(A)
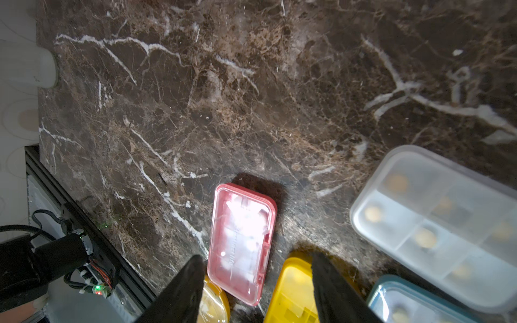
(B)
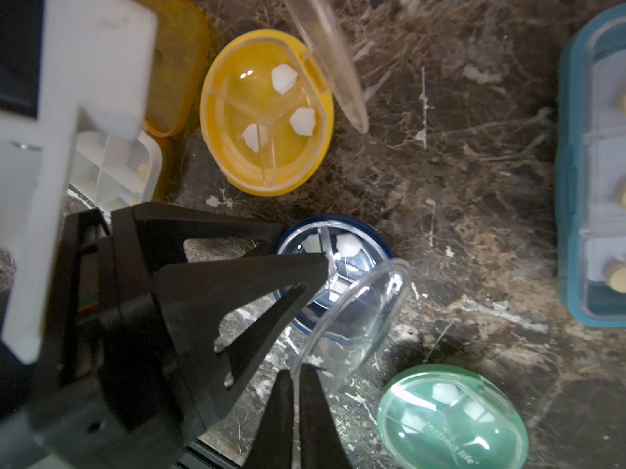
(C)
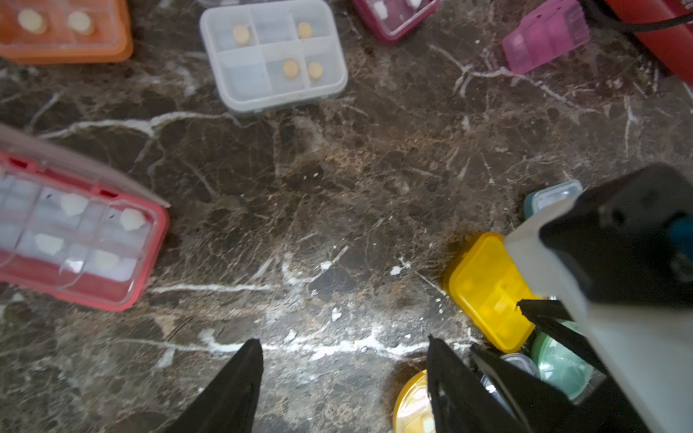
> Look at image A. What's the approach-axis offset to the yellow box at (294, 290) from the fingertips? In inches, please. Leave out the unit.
1.4
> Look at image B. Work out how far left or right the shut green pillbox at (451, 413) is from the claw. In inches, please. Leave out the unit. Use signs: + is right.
+3.6
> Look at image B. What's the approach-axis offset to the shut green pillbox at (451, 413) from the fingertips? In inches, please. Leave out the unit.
1.3
